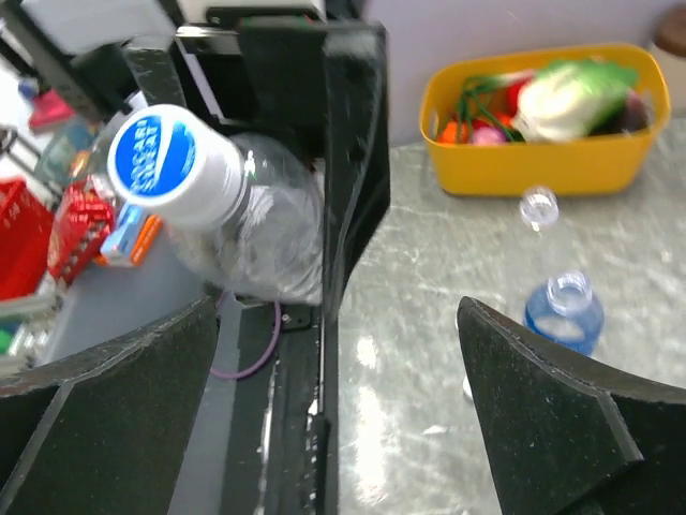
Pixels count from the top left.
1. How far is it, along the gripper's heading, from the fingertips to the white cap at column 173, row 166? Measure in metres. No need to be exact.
0.01 m.
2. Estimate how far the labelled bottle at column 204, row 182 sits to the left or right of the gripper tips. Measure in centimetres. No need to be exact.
Left 4 cm.
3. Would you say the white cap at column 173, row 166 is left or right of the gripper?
Left.
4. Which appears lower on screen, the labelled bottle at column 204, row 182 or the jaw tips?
The jaw tips.
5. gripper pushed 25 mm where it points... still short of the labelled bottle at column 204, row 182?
No.
